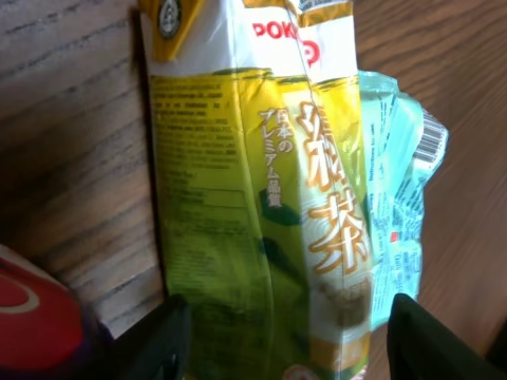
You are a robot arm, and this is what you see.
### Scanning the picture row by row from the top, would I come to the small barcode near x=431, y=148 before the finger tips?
Yes

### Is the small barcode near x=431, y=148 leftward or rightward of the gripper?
Right

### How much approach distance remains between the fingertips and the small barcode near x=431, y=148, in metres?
0.071 metres

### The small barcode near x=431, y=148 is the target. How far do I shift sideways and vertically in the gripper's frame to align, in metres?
Right by 0.065 metres; up by 0.024 metres

